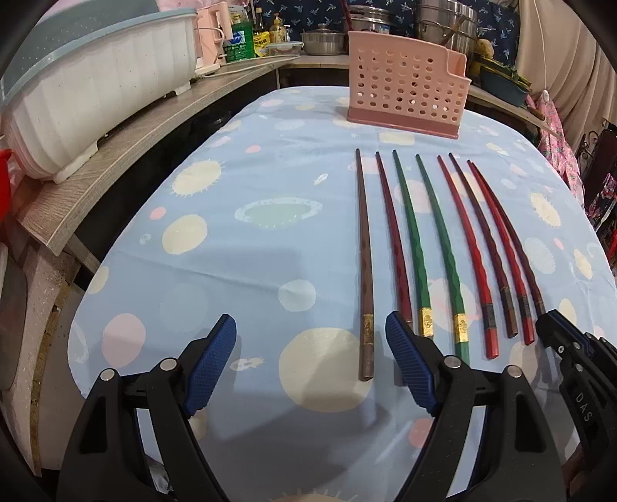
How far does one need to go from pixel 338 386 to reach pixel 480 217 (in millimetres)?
194

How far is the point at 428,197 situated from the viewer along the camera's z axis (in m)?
0.204

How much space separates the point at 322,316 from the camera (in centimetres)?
14.3

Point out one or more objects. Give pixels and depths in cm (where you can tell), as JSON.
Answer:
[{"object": "white dish basin", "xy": [89, 84]}, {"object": "wooden shelf", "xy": [116, 162], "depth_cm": 17.6}]

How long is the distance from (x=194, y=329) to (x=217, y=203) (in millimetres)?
123

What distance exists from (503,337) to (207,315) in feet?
0.684

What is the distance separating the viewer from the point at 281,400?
0.365ft

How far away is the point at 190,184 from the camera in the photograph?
0.780ft

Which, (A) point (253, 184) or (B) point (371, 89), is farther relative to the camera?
(B) point (371, 89)

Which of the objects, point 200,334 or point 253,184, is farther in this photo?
point 253,184

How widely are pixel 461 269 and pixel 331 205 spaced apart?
121 mm

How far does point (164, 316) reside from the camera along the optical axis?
144 mm

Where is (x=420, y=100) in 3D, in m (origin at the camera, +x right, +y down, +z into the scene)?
(0.160, -0.214, 0.264)

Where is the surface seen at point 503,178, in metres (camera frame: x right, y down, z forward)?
(0.261, -0.096, 0.228)

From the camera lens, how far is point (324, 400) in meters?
0.111

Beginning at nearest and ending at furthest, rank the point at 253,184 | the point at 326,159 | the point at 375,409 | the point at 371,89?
the point at 375,409, the point at 253,184, the point at 326,159, the point at 371,89

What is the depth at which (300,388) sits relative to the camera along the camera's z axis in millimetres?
116

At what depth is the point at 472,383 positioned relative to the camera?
0.184 ft
